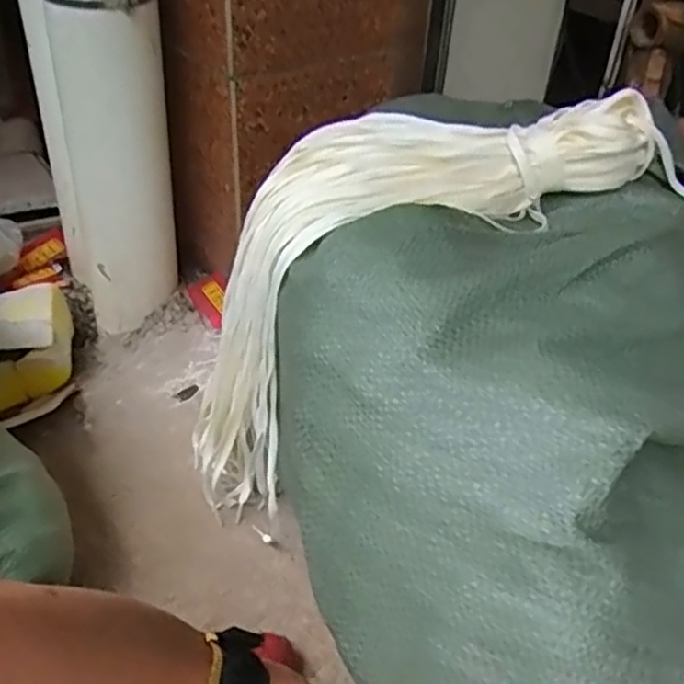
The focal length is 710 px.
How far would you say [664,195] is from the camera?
0.57 metres

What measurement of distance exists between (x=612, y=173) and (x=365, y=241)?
251mm

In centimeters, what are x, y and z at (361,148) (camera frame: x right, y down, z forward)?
(1.6, -15.2, 56.2)

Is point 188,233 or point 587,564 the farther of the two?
point 188,233

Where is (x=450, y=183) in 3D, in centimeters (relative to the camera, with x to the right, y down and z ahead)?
(8.2, -12.0, 53.8)

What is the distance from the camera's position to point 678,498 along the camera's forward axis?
397mm

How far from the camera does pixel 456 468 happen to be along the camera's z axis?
1.198ft

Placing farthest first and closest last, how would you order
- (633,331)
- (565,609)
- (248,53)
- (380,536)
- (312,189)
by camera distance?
(248,53) > (312,189) > (633,331) > (380,536) > (565,609)

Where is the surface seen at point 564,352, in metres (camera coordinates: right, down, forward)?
(0.120, 0.006, 0.384)

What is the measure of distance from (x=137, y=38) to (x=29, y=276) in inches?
15.34

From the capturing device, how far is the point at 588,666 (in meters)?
0.33

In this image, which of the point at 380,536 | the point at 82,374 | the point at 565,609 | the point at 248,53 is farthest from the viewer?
the point at 82,374

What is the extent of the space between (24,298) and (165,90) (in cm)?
29.0

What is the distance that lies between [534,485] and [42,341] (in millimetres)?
623

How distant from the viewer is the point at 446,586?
359 millimetres

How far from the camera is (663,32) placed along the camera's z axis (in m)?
0.89

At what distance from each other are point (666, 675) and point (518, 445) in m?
0.13

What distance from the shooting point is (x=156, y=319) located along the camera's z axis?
2.876 ft

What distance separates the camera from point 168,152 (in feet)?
2.83

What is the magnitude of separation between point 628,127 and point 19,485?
54.1 centimetres

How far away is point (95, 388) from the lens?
0.82 metres

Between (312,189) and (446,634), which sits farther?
(312,189)

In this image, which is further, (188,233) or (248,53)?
(188,233)
